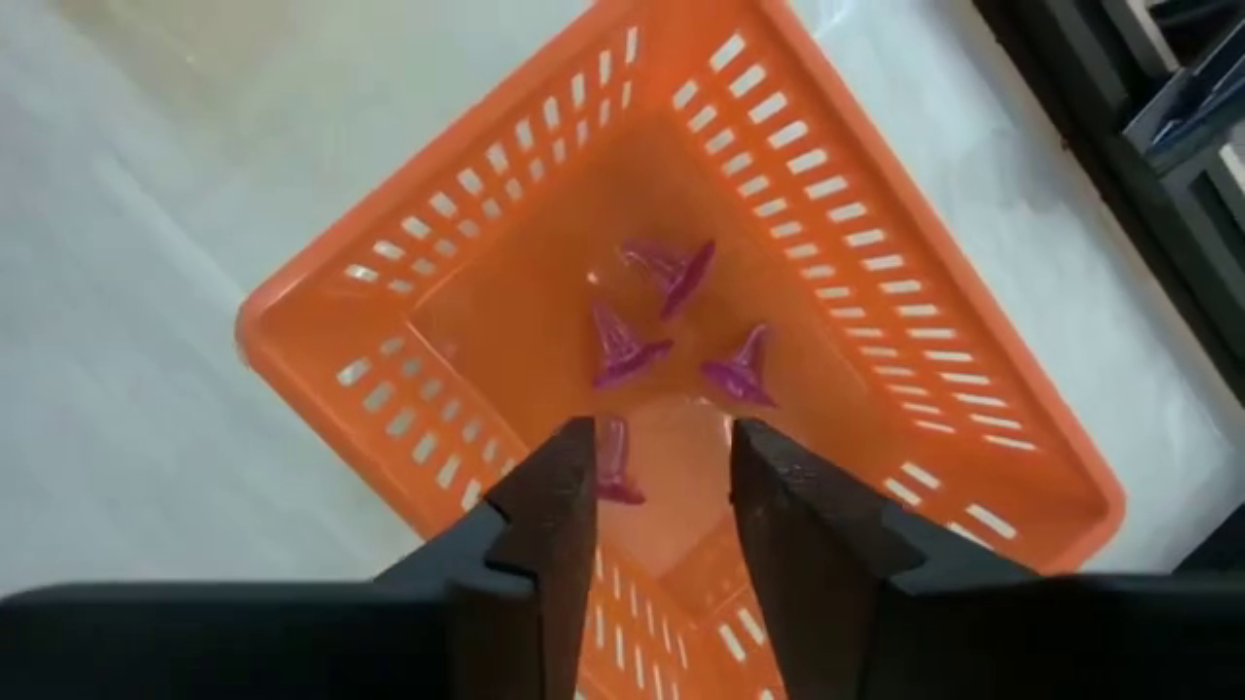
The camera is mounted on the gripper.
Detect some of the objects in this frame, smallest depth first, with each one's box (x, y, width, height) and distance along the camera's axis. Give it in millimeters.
1. orange plastic basket: [237, 0, 885, 700], 168 mm
2. black metal frame: [975, 0, 270, 402], 169 mm
3. purple plastic cone: [621, 241, 95, 80], 171 mm
4. purple plastic cone: [593, 301, 80, 88], 172 mm
5. purple plastic cone: [702, 323, 74, 83], 177 mm

